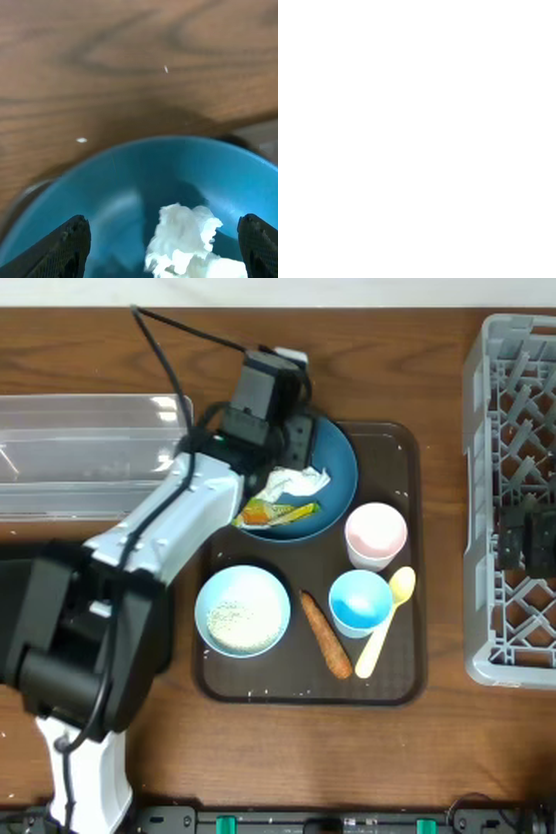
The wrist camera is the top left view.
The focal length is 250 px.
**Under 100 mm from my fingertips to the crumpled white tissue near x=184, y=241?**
Yes.

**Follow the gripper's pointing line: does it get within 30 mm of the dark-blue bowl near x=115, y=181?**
No.

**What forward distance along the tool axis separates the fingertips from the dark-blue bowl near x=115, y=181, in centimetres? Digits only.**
7

